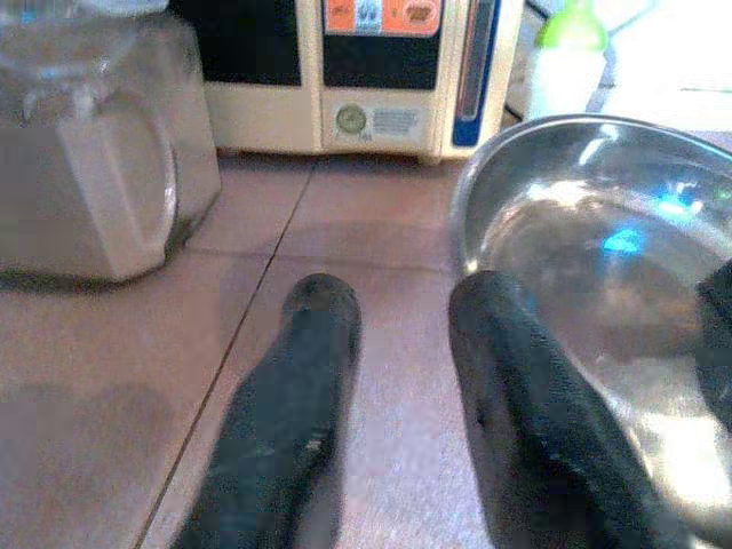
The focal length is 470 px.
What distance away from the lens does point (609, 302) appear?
0.578 feet

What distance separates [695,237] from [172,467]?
0.224 m

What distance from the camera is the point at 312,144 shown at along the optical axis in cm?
30.9

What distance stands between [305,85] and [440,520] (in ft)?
0.821

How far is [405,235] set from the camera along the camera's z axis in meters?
0.274

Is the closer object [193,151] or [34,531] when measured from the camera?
[34,531]

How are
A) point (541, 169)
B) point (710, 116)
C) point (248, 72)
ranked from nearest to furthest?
point (541, 169) < point (248, 72) < point (710, 116)

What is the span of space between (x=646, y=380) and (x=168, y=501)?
16.4 centimetres

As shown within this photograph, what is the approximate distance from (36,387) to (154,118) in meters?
0.123

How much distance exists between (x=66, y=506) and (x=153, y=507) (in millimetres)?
28

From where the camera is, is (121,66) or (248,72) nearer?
(121,66)

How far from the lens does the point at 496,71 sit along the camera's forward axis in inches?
11.03

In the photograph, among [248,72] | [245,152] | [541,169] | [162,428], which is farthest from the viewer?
[245,152]

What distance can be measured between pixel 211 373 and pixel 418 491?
9.5cm

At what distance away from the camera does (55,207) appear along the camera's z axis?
0.607 ft

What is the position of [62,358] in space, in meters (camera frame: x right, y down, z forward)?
(-0.131, 0.035, 0.193)

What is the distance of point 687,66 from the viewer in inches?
16.30

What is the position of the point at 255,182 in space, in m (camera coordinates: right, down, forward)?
(-0.080, -0.066, 0.320)

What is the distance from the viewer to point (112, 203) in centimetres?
19.1

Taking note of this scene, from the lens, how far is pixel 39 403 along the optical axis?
17.6cm

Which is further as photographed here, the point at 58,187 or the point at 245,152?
the point at 245,152

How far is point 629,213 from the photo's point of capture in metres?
0.198

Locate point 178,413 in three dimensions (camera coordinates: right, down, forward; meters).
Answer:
(-0.073, 0.052, 0.174)
